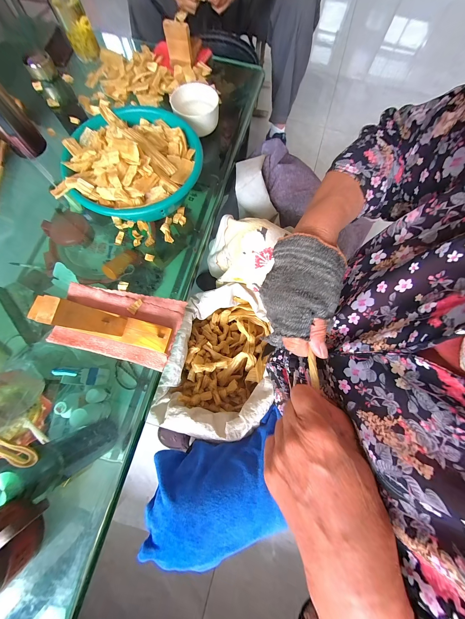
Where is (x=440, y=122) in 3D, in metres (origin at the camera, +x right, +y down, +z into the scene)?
(0.197, -0.178, 0.202)

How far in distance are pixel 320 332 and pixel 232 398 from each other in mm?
381

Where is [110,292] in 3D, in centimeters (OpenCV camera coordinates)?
(-24.3, -3.3, 42.4)

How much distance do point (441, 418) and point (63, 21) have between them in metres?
1.08

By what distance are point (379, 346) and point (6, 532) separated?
491 millimetres

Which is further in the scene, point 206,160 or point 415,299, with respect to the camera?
point 206,160

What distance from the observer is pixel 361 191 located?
0.777ft

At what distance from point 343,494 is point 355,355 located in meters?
0.11

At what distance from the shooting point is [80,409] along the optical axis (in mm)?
544

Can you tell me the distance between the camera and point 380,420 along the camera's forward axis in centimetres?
15.9

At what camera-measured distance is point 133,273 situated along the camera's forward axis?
0.71m

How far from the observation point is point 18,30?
904 millimetres

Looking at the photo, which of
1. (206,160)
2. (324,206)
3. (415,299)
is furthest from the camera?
(206,160)

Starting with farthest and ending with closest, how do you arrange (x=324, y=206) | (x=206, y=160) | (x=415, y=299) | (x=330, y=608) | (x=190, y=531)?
(x=206, y=160) > (x=190, y=531) > (x=324, y=206) > (x=415, y=299) > (x=330, y=608)

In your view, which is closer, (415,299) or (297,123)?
(415,299)

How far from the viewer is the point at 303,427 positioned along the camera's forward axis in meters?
0.17

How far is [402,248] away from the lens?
0.665 feet

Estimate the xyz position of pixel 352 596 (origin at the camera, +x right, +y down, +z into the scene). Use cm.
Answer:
(6.7, 16.1, 11.9)

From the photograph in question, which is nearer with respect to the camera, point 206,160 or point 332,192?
point 332,192

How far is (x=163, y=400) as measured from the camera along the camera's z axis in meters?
0.47

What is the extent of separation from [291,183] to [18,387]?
93.3 centimetres

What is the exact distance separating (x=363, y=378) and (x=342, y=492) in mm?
85

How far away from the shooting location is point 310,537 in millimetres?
140
